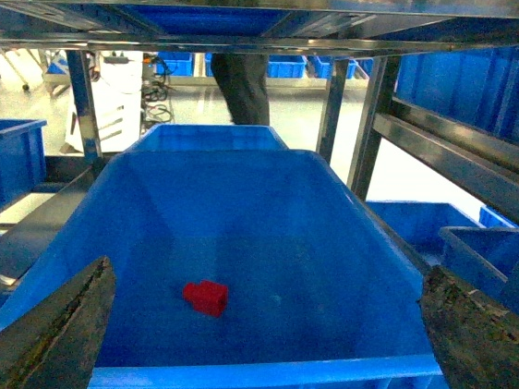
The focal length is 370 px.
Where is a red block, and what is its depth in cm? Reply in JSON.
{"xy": [208, 296], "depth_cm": 49.2}
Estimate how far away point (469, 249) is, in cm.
70.7
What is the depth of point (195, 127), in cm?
104.5
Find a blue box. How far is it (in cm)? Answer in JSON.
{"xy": [6, 170], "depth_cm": 87.8}
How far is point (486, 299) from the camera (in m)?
0.081
